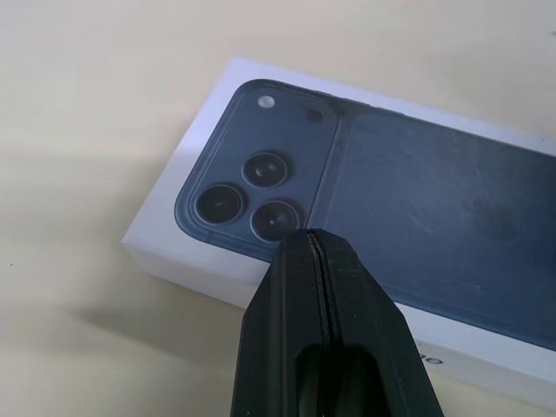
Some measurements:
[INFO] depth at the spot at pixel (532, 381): 0.089 m
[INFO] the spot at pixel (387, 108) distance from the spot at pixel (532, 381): 0.096 m
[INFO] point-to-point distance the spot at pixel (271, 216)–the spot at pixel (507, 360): 0.075 m
